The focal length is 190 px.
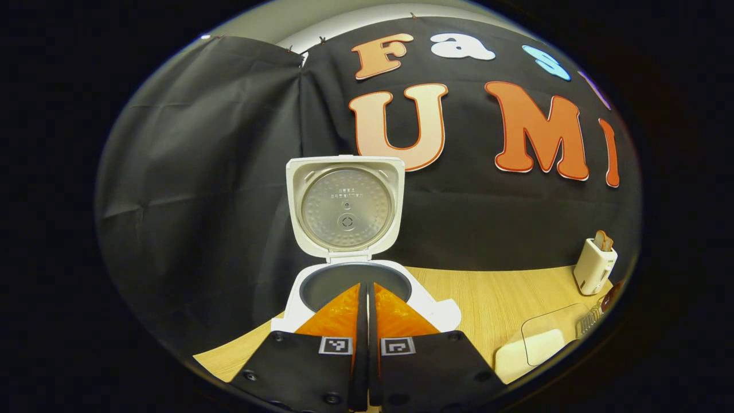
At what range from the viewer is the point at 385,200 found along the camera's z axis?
1.316 ft

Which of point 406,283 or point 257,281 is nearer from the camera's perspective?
point 406,283

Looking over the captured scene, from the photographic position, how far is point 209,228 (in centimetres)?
44.8

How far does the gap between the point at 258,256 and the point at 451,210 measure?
71.3cm

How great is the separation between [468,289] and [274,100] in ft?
3.774

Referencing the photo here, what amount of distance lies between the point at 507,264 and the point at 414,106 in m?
0.669

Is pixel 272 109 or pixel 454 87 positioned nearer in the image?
pixel 454 87

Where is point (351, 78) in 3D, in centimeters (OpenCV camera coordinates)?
(-6.2, -60.5, 56.3)

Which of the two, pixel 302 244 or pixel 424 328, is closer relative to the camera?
pixel 424 328

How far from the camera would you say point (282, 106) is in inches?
26.22

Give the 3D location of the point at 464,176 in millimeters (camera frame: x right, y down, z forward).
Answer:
(271, -105, 450)

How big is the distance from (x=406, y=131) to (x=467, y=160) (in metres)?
0.203

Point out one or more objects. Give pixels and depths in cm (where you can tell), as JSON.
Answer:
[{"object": "toaster", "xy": [595, 265]}, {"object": "wooden table", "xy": [487, 298], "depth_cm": 40.5}, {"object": "grey pot", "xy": [327, 284]}]

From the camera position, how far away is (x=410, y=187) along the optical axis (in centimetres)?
53.4

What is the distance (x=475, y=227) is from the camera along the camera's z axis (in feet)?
1.601

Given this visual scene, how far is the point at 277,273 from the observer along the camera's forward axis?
2.178ft

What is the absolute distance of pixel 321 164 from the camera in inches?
13.65

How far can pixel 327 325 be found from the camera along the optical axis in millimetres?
83
